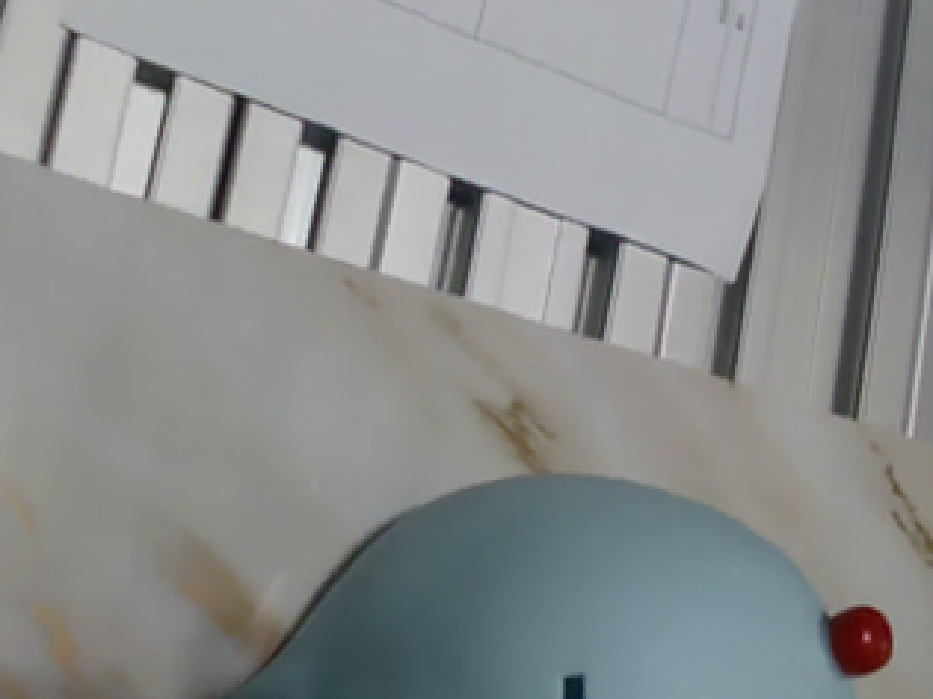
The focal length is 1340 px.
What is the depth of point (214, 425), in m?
0.35
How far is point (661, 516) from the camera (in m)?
0.28
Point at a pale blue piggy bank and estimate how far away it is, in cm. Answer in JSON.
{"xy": [540, 582], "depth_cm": 27.4}
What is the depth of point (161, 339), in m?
0.34
